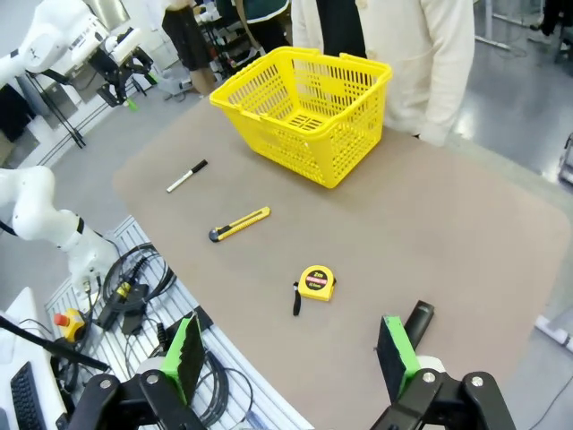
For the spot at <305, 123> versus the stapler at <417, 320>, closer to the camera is the stapler at <417, 320>.
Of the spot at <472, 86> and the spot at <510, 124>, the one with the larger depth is the spot at <472, 86>.
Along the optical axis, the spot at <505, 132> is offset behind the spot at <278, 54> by 103 cm.
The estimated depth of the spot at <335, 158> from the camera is 60 cm.
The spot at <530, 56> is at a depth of 223 cm.
